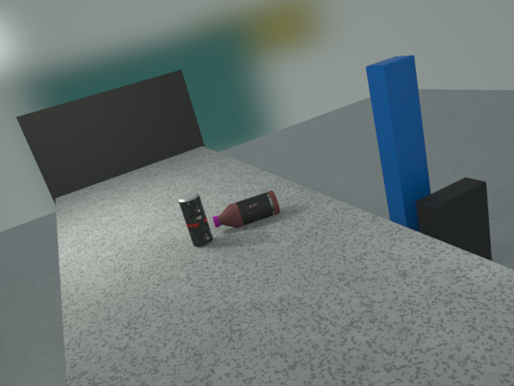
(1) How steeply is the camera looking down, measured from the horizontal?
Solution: About 20 deg
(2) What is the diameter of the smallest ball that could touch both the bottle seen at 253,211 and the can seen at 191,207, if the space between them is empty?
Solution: About 2 centimeters
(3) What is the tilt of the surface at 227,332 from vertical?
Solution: About 90 deg
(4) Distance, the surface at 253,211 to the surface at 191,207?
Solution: About 17 centimeters
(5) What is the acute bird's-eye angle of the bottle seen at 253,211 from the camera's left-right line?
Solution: About 15 deg
